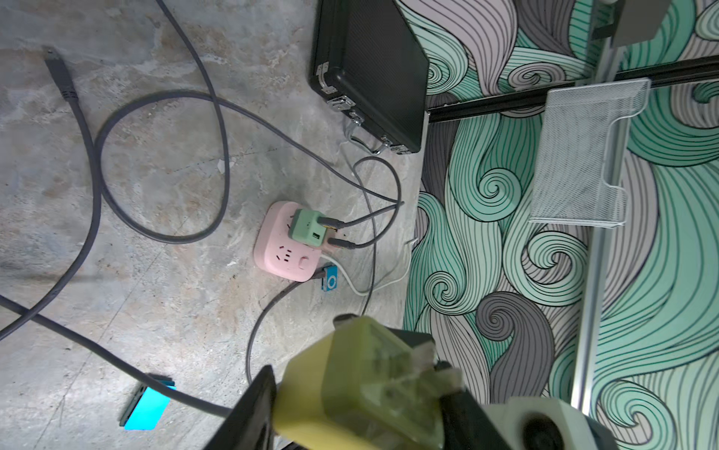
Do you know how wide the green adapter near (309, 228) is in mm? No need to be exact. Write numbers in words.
Forty-nine millimetres.
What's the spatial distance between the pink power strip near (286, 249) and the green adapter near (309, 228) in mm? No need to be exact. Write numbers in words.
Fifty-three millimetres.
